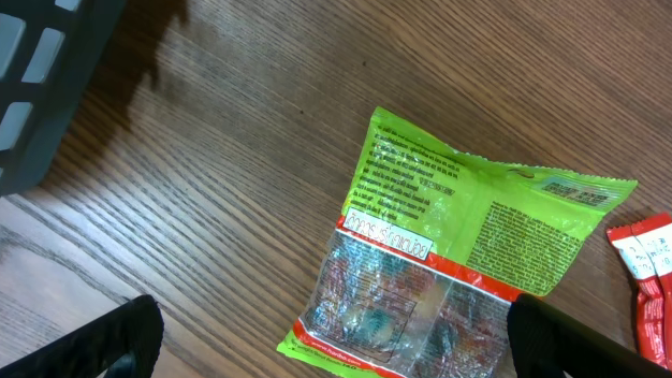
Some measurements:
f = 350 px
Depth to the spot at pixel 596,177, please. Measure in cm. 17.6 centimeters.
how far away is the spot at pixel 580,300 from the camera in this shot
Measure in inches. 8.6 inches.
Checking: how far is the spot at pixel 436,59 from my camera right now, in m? 0.199 meters.
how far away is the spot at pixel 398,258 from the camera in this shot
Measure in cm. 19.3 centimeters.
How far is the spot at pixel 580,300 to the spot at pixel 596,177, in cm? 9.0 centimeters.
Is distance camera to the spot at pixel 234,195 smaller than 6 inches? No.
